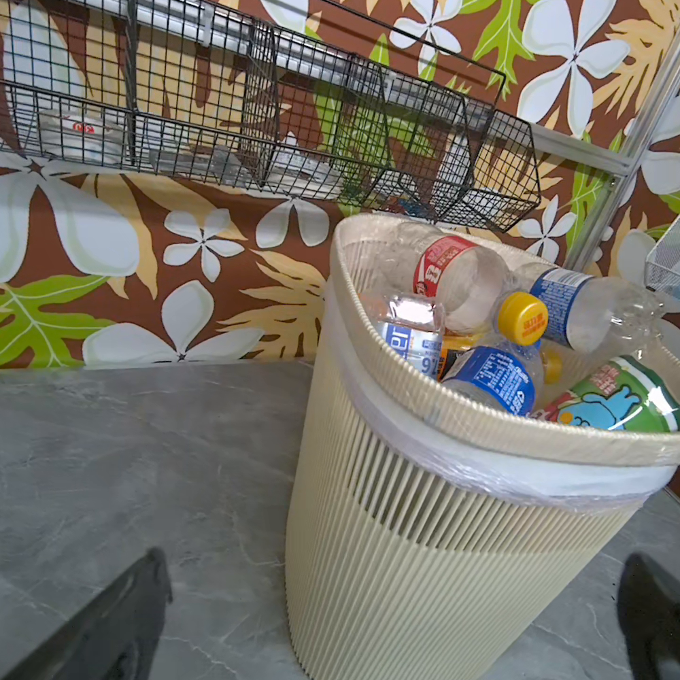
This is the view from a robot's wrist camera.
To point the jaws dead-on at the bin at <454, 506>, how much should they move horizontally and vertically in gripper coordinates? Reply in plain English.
In the gripper's frame, pointing the fingers straight at the bin at <454, 506> calls for a shift of 1.4 inches to the right and 3.9 inches down.
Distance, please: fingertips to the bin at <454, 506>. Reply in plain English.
Straight-line range from the fingertips to the bin at <454, 506>: 6.1 inches.
